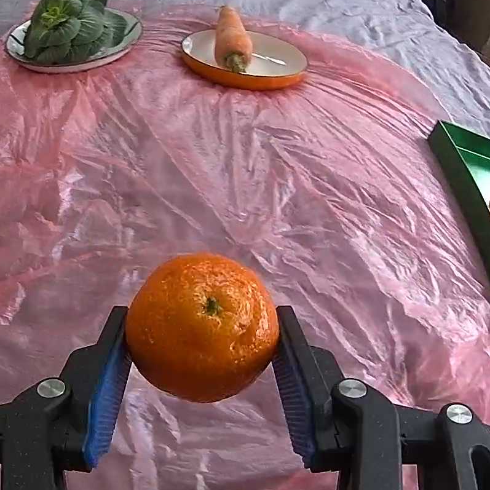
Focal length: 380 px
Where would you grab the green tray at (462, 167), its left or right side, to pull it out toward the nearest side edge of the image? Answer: right
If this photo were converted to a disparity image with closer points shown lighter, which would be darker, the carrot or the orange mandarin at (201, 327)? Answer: the carrot
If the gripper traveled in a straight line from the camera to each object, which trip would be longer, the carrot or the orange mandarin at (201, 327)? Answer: the carrot
